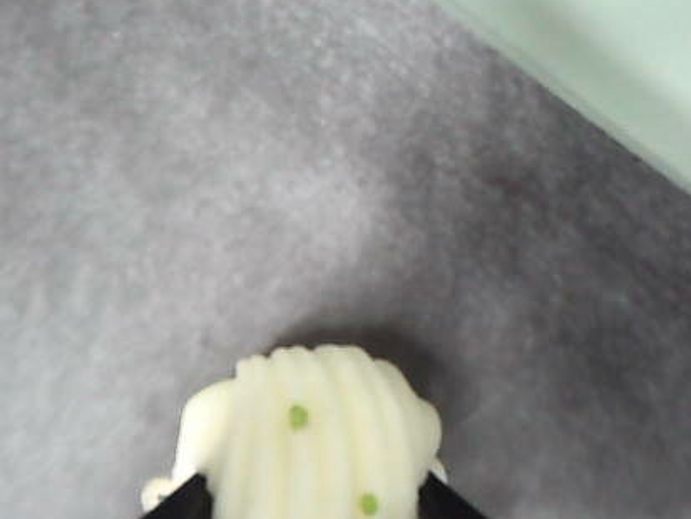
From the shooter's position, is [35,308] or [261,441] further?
[35,308]

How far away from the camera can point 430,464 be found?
0.374ft

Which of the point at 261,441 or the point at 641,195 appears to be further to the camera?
the point at 641,195

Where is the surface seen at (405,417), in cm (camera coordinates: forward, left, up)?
(11.4, -0.9, -2.4)

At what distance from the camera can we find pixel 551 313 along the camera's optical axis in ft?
0.437

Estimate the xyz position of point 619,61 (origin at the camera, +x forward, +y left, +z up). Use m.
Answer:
(0.130, -0.045, 0.033)

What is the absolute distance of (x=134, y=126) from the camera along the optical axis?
133 millimetres

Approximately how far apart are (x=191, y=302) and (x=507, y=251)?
2.22 inches

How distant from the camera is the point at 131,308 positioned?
134 millimetres

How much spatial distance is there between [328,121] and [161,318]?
4.6cm

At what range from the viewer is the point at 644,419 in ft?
0.439

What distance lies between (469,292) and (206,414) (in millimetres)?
50

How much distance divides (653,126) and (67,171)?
0.101 m

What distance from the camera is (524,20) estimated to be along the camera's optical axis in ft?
0.429

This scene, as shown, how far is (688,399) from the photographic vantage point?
13.4 centimetres

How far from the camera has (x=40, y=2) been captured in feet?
0.433

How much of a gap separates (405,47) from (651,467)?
8.5 cm

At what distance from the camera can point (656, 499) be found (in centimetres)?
13.4

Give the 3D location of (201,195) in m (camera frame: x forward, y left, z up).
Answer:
(0.133, 0.025, 0.011)

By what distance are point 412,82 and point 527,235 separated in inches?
1.29
